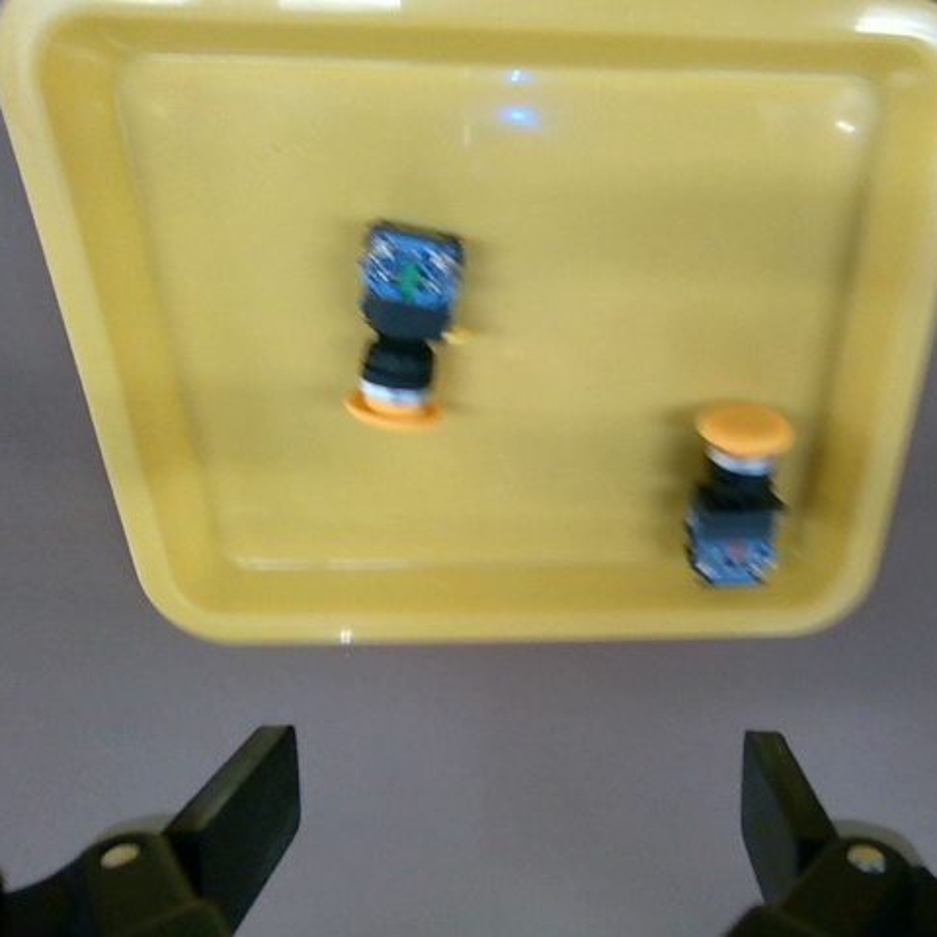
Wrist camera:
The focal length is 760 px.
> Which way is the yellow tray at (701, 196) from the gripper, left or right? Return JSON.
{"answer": "right"}
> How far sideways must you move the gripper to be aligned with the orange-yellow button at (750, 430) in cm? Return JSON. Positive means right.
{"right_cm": 8.6}
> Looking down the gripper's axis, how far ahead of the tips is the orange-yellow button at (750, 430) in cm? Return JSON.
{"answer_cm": 16.9}
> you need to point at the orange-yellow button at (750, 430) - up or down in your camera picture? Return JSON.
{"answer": "up"}
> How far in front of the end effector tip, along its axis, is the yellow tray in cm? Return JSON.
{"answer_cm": 15.4}
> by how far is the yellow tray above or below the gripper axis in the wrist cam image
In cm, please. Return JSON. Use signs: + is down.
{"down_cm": -15.3}
